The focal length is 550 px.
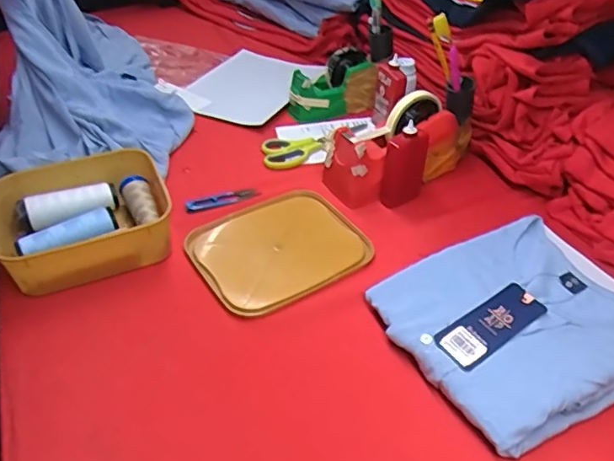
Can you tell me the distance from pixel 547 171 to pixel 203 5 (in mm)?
873

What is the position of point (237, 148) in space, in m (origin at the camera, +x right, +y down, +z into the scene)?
(-0.106, -0.125, 0.847)

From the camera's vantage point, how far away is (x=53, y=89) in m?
0.754

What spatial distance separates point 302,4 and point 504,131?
53.4cm

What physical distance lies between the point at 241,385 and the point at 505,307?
277mm

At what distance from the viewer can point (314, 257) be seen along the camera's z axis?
678mm

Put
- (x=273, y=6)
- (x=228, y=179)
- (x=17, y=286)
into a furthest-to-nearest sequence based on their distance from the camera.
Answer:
(x=273, y=6) → (x=228, y=179) → (x=17, y=286)

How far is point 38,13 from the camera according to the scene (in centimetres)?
77.6

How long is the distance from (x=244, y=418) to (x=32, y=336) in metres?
0.240

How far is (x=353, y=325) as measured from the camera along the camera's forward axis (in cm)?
58.8

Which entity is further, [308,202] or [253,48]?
[253,48]

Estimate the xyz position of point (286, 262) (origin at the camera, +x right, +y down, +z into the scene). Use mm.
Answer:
(-25, 40, 679)

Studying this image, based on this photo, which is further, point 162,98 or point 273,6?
point 273,6

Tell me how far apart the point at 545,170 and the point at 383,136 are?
8.44 inches

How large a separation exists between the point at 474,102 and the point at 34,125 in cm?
62.0

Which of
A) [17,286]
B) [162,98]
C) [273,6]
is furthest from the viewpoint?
[273,6]

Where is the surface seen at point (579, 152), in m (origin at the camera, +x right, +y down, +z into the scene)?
(0.338, -0.097, 0.689)

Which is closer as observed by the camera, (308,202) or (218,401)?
(218,401)

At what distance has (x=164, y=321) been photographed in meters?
0.577

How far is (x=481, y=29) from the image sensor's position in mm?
797

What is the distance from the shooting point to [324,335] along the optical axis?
582mm

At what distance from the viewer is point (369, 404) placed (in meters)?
0.521

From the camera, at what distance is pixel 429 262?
0.618 metres
